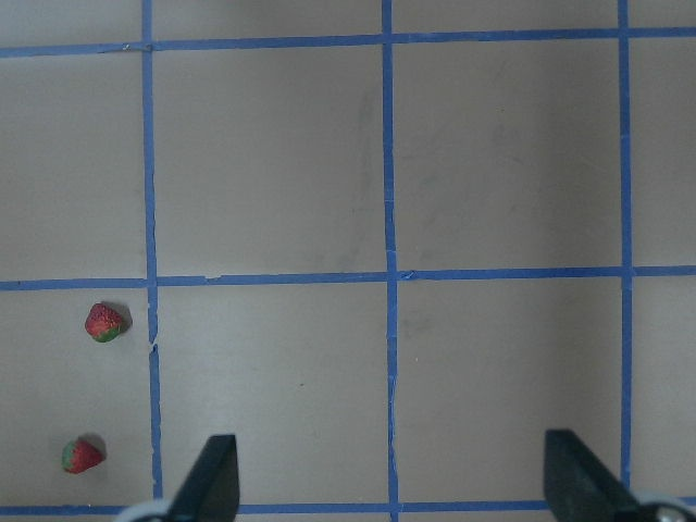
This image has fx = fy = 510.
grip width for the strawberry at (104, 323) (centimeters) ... 3
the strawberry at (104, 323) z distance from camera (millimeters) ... 487
